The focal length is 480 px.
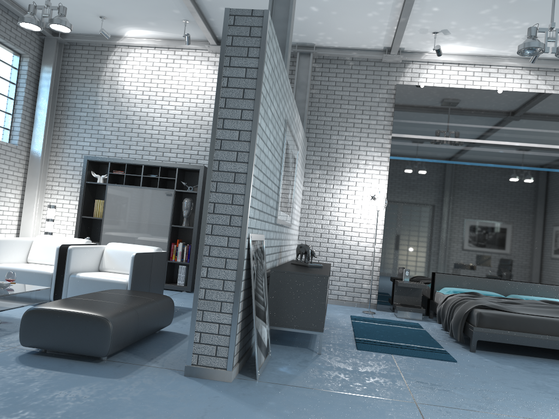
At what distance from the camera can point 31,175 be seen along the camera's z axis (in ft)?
26.0

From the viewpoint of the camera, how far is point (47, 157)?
8132 mm

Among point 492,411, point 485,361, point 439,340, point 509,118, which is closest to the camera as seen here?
point 492,411

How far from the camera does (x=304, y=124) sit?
747 cm

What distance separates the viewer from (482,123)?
7309 millimetres

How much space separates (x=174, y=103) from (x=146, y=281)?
3.81 metres

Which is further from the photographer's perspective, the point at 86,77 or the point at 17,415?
the point at 86,77

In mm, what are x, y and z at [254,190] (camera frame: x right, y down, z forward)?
(-177, -135, 3374)

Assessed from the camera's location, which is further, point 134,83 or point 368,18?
point 134,83

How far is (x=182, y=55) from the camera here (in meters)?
8.09

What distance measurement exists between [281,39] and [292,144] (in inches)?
45.0

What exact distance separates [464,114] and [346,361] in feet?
15.9

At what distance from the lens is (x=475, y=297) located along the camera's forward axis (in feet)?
19.7

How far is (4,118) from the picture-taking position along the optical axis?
7.69 m

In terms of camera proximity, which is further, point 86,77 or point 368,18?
point 86,77

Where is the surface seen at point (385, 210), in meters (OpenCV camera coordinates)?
(1.62, 0.02, 7.39)

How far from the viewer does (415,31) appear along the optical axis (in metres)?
6.76

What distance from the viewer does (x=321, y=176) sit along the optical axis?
25.2ft

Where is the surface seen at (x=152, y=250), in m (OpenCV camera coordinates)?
(-1.47, 0.48, 5.60)

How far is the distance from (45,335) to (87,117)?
18.9 feet

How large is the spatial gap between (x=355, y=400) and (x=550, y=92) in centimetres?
640

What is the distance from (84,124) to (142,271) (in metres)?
4.18

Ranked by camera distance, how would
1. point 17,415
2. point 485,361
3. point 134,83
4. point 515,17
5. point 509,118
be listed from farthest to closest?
point 134,83, point 509,118, point 515,17, point 485,361, point 17,415
